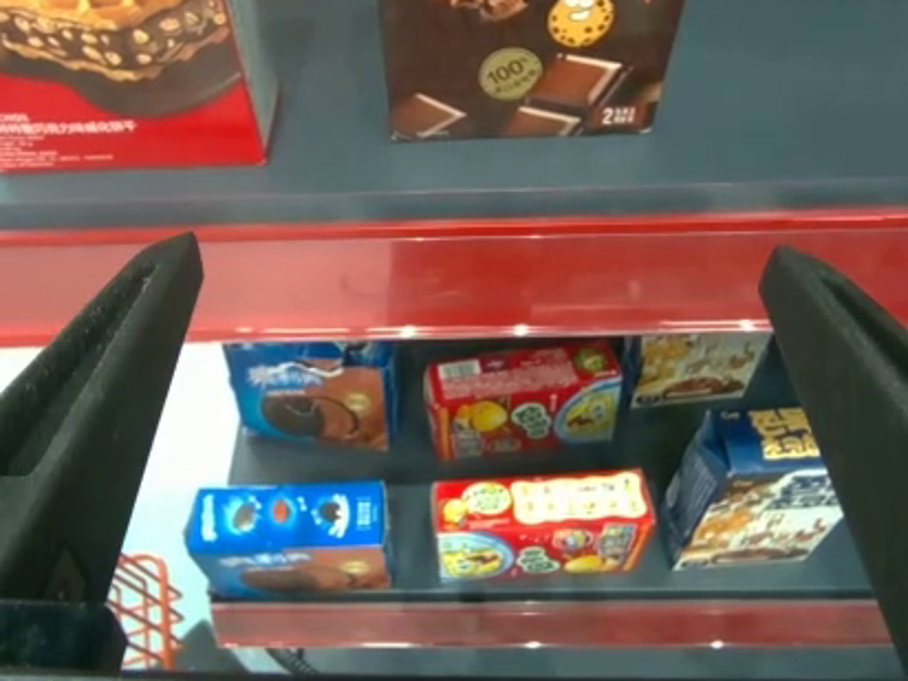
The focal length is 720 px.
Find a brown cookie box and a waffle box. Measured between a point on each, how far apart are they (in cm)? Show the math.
Brown cookie box: pixel (534, 12), depth ≈ 20.9 cm
Waffle box: pixel (80, 23), depth ≈ 20.2 cm
Offset in the image plane ≈ 12.9 cm
Depth offset = 20.9 − 20.2 = 0.7 cm
Total distance = √(offset in the image plane² + depth offset²) = √(12.9² + 0.7²) = 12.9 cm
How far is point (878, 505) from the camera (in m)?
0.094
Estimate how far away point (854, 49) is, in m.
0.272
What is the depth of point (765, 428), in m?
0.451
